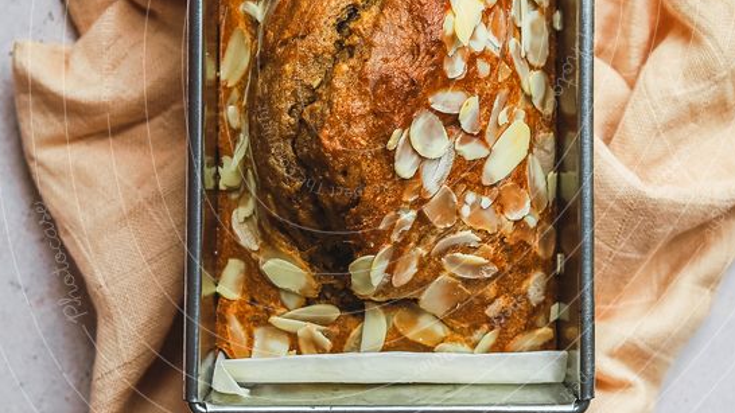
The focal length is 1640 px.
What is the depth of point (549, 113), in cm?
52.5
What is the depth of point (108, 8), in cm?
57.4
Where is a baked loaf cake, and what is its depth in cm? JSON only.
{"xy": [387, 41], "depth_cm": 48.9}
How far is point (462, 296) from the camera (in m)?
0.511
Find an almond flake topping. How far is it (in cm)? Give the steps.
Position in the image: (506, 152)
Endpoints: (486, 184), (525, 124)
Size in the image = sqrt((525 - 486)**2 + (184 - 124)**2) = 72 px
Physical size ~ 2.2 cm
Depth = focal length * physical size / size in the image = 1640 * 2.2 / 72 = 50.1 cm
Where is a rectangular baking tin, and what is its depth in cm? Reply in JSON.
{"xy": [572, 38], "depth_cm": 52.0}
